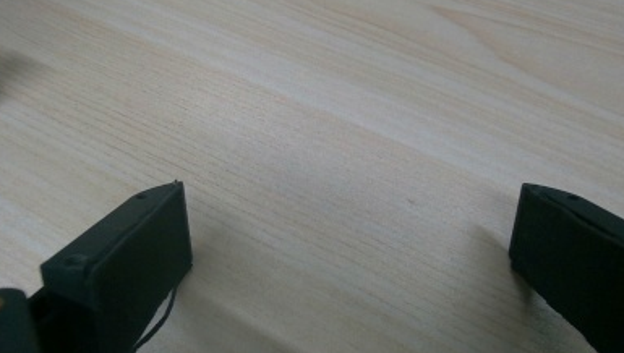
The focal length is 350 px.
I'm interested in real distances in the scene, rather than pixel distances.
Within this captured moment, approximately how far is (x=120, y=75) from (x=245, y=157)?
0.062 metres

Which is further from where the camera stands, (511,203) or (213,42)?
(213,42)

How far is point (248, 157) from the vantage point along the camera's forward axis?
116mm

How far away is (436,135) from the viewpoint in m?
0.118

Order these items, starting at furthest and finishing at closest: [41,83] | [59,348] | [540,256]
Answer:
[41,83]
[540,256]
[59,348]

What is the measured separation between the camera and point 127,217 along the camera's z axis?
0.067 m

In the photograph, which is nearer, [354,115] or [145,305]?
[145,305]

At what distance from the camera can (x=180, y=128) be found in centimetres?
12.2

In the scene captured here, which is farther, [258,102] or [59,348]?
[258,102]

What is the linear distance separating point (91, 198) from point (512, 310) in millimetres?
127

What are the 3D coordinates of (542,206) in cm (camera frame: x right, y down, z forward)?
(5.0, 0.6, 7.4)

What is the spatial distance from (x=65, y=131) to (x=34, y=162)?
1.4 cm

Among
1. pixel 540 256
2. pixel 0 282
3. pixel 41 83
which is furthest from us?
pixel 41 83

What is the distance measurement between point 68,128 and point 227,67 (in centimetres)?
5.9

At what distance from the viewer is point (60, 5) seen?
152mm

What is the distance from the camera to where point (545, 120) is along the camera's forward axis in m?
0.119

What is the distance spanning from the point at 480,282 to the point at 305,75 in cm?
9.0

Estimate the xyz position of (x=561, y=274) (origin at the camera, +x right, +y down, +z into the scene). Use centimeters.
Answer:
(5.1, 2.0, 7.1)

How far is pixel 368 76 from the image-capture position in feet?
0.426

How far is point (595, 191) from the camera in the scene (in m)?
0.107

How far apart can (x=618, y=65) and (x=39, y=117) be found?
21.3 centimetres

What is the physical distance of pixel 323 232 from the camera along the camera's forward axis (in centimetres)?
10.4

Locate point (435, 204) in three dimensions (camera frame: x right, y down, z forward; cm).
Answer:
(3.8, 0.9, 10.7)
